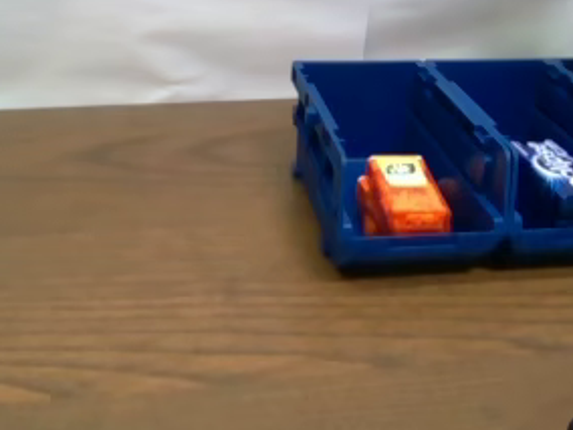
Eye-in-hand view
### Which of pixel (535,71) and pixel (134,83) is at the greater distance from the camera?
Seen from the camera, of pixel (535,71) and pixel (134,83) the further one is pixel (134,83).

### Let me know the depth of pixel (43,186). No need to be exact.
In camera coordinates, pixel (43,186) has a depth of 47 cm.

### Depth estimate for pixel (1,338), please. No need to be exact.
In this image, the depth of pixel (1,338) is roughly 34 cm.

